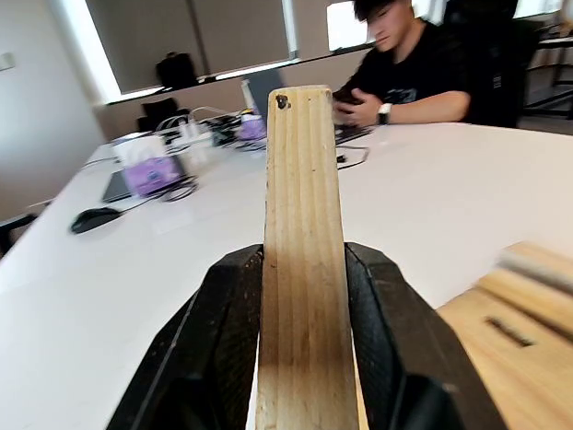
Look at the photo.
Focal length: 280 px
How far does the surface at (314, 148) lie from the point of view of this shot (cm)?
Approx. 11.3cm.
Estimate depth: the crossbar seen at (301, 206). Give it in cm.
Approx. 10.2cm.
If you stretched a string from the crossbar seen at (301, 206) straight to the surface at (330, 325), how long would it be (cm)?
Approx. 4.2cm.
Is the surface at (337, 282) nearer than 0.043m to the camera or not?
No.
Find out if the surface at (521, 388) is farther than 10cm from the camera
Yes.
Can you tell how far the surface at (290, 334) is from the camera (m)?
Approx. 0.083m.
